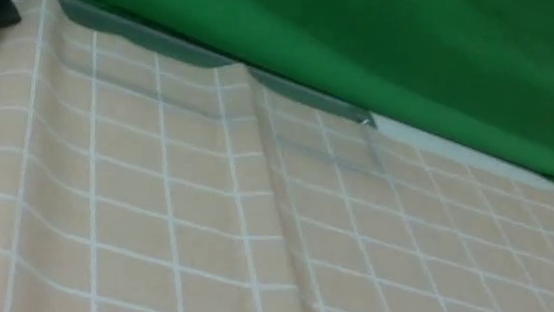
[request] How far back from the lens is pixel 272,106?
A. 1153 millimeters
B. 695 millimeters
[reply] B
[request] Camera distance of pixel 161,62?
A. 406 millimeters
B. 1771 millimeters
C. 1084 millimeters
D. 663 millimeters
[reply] D
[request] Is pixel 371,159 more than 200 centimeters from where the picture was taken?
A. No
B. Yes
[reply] A
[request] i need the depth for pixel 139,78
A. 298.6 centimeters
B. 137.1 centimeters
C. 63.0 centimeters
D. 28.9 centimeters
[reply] C
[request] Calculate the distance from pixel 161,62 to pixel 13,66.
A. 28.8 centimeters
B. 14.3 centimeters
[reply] B
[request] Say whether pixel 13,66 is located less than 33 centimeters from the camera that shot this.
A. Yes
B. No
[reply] B
